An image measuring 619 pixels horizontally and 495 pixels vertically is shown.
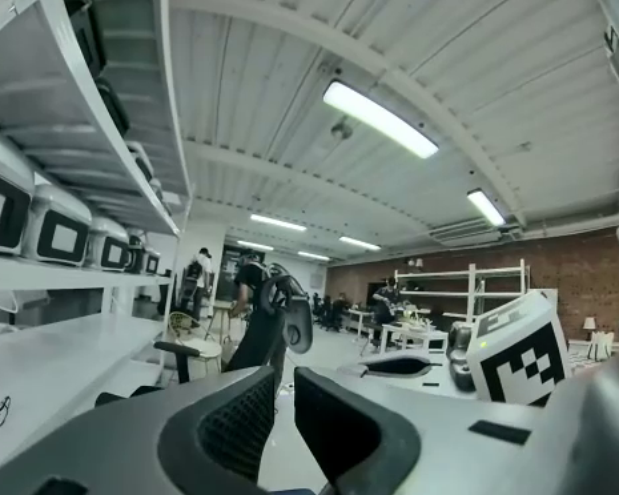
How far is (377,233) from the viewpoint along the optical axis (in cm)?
480.7

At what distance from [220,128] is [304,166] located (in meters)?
1.276

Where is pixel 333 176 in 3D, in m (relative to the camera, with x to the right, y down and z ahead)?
(0.380, -1.101, 3.078)

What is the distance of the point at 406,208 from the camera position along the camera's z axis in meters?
3.658

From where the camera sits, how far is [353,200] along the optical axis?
11.440 ft

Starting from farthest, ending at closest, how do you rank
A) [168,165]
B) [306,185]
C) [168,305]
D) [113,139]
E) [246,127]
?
[306,185] > [246,127] > [168,305] > [168,165] > [113,139]

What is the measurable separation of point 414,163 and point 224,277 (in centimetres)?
435.7

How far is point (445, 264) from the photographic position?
428.1 cm

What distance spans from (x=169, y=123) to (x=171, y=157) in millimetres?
366

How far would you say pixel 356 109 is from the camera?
1467 mm

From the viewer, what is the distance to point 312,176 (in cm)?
311.2

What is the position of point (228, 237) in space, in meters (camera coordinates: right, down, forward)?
(-2.004, -0.275, 4.740)

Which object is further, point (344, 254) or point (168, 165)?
point (344, 254)

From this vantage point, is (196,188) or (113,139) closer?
(113,139)

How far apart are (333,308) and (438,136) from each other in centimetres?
382.0

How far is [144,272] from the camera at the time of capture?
1.225 m

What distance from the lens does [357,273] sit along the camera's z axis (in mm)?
4922

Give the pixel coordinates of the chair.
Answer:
(265, 330)
